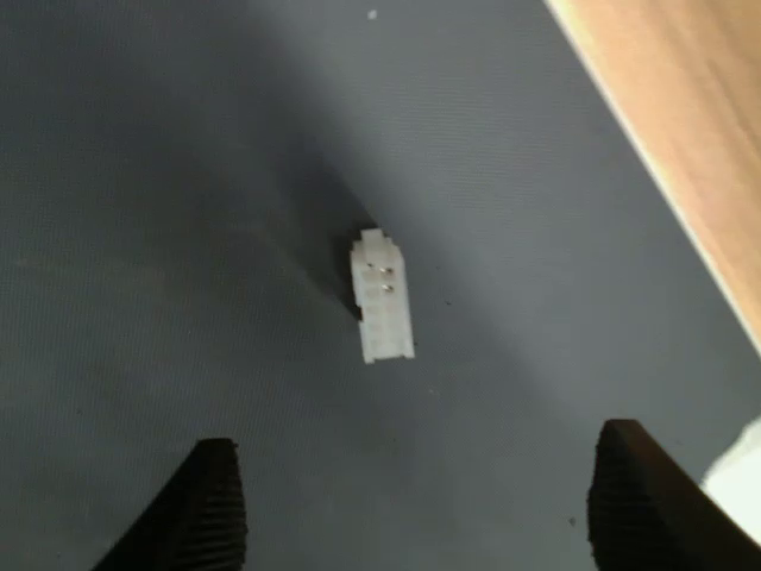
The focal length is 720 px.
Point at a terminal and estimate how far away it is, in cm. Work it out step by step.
Position in the image: (382, 297)
Edge pixels: (373, 229), (388, 358)
Size in pixels = √((388 - 373)² + (358 - 229)²) = 130 px
True size ≈ 3.3 cm
Distance from the camera = focal length · true size / size in pixels = 720 · 3.3 / 130 = 18.3 cm
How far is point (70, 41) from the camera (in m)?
0.170
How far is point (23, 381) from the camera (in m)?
0.192
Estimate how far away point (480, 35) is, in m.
0.177
